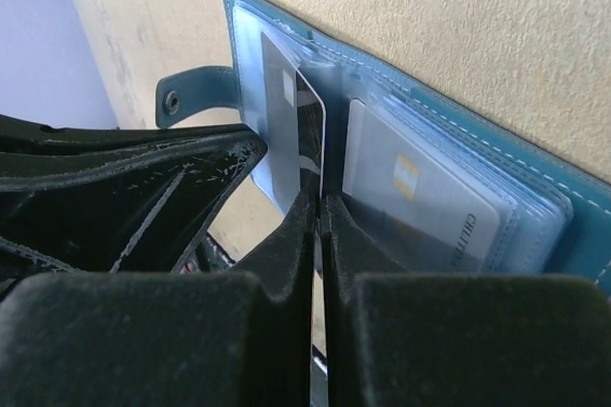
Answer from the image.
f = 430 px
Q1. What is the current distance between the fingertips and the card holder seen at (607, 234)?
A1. 0.090 metres

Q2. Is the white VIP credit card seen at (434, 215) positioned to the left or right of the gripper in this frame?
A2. right

